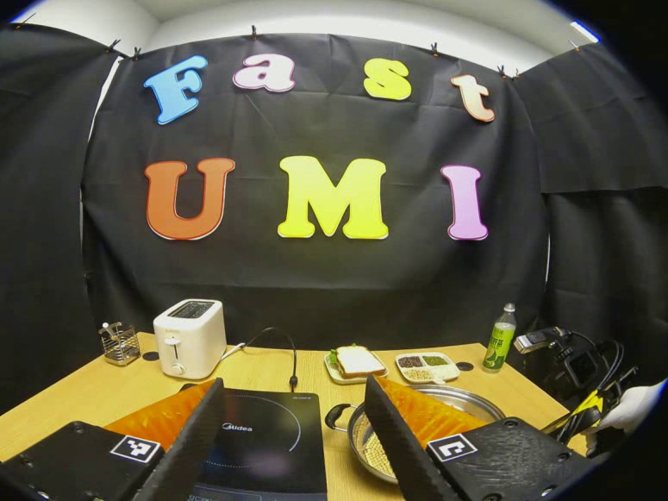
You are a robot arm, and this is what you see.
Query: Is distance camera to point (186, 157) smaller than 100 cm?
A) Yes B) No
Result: A) Yes
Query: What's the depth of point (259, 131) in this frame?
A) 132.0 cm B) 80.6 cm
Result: B) 80.6 cm
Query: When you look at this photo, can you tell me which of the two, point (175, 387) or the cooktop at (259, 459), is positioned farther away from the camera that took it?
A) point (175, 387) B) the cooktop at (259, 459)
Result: A) point (175, 387)
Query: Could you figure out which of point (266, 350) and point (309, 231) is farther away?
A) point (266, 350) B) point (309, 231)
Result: B) point (309, 231)
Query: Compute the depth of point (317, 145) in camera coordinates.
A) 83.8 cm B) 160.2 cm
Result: A) 83.8 cm
